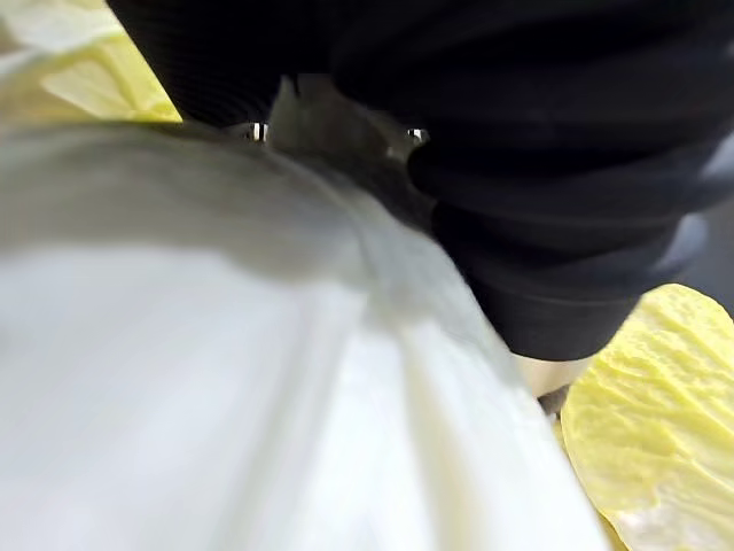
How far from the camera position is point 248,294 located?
0.234 ft

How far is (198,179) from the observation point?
3.37 inches

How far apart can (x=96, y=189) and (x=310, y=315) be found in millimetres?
57

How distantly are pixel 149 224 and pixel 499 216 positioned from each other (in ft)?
0.240

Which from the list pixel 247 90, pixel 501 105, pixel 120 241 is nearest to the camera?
pixel 501 105

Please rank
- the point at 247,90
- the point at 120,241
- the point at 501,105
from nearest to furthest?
the point at 501,105, the point at 120,241, the point at 247,90

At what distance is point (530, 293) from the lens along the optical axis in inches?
2.78

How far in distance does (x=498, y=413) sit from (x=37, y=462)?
0.077 metres

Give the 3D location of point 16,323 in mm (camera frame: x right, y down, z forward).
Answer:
(-65, 7, 61)

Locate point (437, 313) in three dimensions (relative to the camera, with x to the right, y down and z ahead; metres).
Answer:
(0.013, 0.006, 0.074)

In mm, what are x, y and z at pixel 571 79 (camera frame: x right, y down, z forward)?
(38, -40, 67)

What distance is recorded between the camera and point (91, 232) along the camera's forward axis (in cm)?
7.2

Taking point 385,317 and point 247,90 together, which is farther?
point 247,90

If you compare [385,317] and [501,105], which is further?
[385,317]

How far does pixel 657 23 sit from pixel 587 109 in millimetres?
12

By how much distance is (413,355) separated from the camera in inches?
2.66

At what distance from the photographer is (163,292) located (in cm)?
6.8

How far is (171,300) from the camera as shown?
6.7 cm

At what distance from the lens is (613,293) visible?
6.6cm

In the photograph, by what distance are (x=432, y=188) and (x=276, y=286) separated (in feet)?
0.125

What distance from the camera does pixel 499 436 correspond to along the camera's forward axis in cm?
6.2

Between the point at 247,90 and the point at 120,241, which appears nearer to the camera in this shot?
the point at 120,241
